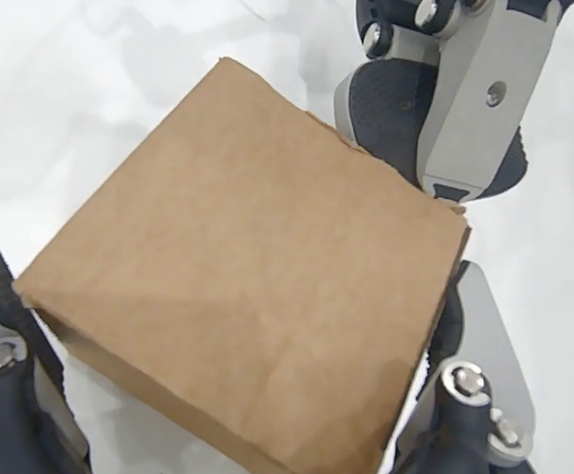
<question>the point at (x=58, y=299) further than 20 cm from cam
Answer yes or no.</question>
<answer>No.</answer>
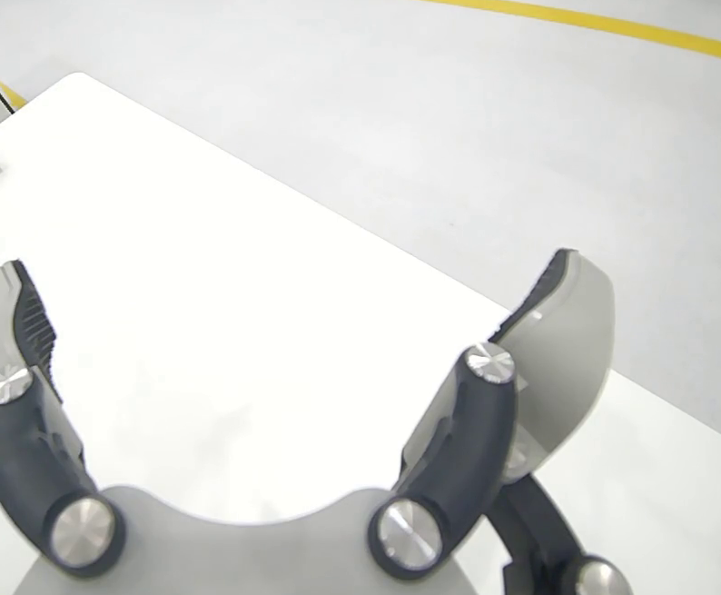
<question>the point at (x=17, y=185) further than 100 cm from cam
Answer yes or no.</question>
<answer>No.</answer>
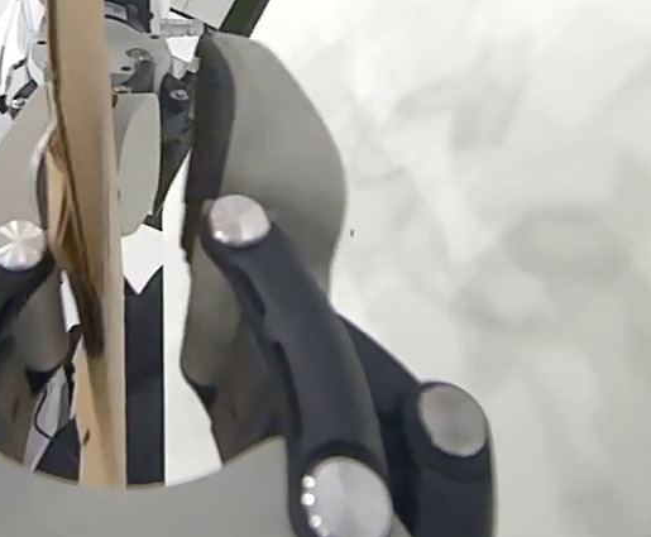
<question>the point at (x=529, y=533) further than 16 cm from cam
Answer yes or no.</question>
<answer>Yes.</answer>
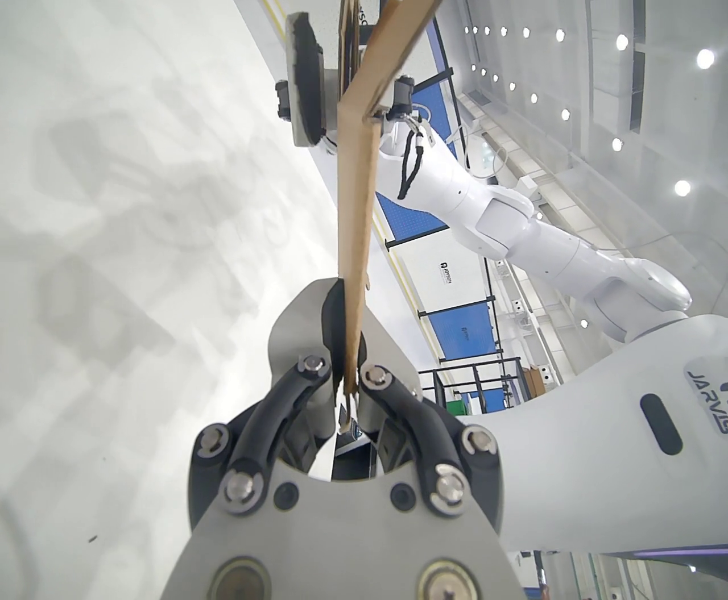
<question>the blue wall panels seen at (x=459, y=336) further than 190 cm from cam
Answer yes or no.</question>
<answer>Yes.</answer>
